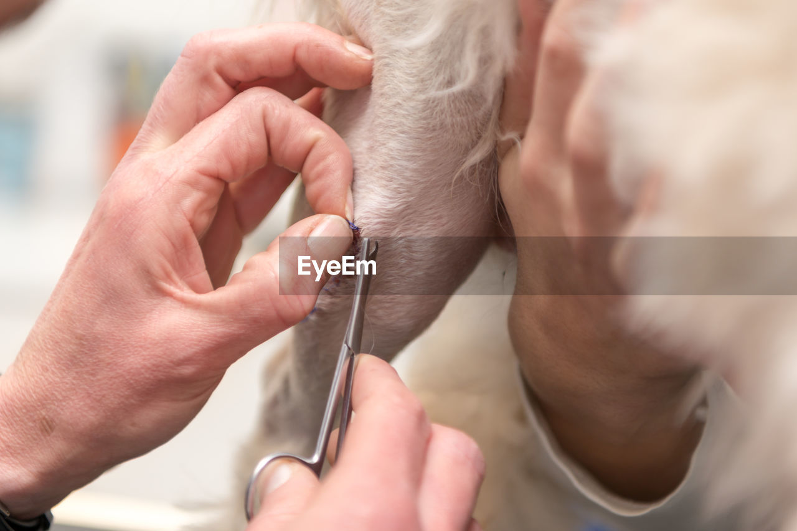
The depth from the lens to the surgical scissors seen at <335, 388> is 322 millimeters.
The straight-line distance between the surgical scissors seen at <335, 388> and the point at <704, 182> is 151 millimeters.
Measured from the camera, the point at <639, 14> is 256 millimeters away.
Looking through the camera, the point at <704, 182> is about 248 millimeters away.
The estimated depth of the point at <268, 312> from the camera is 323 millimeters.
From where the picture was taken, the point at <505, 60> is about 316 millimeters away.
